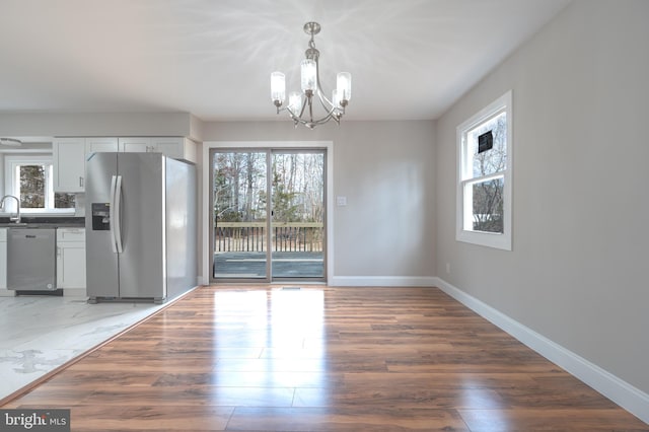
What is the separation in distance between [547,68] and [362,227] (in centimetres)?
285

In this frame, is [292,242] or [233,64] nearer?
[233,64]

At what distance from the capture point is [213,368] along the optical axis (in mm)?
2139

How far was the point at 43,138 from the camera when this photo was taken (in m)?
4.36

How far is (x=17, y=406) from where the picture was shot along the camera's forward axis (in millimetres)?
1704

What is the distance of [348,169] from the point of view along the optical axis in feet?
15.1

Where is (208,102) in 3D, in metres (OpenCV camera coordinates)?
(-1.45, -1.41, 3.88)

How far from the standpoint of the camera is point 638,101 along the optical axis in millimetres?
1632

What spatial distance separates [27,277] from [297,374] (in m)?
4.16

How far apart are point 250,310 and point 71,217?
304 cm

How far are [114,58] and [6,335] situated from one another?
2661mm

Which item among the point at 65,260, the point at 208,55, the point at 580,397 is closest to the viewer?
the point at 580,397

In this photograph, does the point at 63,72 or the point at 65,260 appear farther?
the point at 65,260

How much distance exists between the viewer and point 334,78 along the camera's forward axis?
10.3 feet

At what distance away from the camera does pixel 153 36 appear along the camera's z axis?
7.95 ft

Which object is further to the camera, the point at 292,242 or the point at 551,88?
the point at 292,242

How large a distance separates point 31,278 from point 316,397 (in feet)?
14.3

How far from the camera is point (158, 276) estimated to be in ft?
12.1

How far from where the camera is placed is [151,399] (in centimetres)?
178

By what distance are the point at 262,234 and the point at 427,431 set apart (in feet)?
12.0

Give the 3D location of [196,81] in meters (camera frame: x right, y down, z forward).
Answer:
(-1.35, -1.41, 3.26)

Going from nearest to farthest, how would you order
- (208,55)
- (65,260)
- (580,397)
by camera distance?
(580,397) < (208,55) < (65,260)

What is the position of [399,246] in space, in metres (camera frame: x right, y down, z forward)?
(1.10, 0.46, 4.59)
